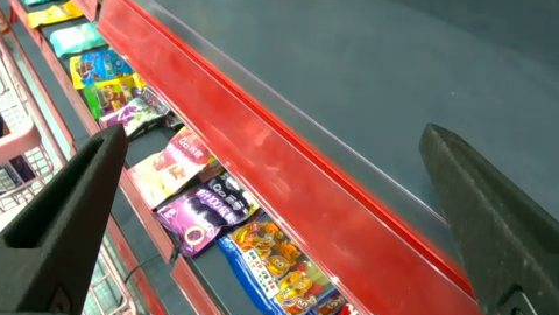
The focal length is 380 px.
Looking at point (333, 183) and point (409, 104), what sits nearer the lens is point (333, 183).
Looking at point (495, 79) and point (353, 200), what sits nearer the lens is point (353, 200).
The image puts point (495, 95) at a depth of 20.5 cm.
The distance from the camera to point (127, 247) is 102.9 cm.
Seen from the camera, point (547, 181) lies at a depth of 16.4 cm.
